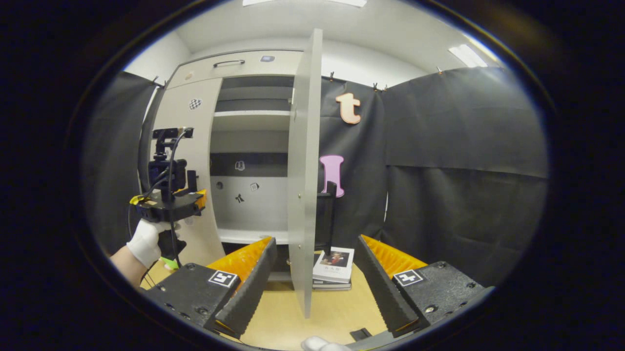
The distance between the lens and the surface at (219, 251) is forty centimetres.
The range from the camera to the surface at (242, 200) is seventy-one centimetres.
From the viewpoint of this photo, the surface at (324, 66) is ninety-four centimetres away.
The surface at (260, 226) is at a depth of sixty-eight centimetres.
